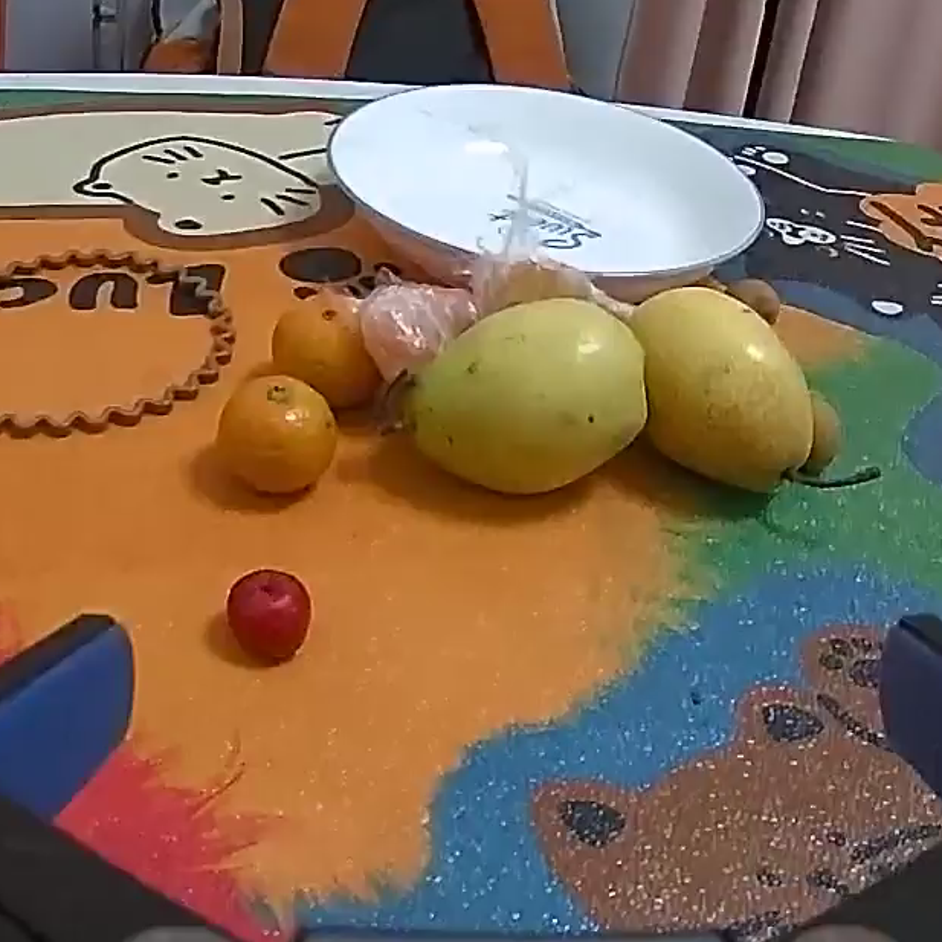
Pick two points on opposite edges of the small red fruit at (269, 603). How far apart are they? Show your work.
Actual span ≈ 2.8 cm
Opposite edges: (269, 568), (269, 666)
Apparent span = 666 − 568 = 98 px
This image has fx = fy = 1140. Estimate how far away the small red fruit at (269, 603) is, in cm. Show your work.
Depth = focal length × actual span / apparent span = 1140 × 2.8 / 98 = 32.6 cm
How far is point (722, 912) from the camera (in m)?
0.264
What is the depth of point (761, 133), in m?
0.735
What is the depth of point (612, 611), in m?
0.350
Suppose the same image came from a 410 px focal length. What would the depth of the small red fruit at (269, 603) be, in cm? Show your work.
Depth = focal length × actual span / apparent span = 410 × 2.8 / 98 = 11.7 cm
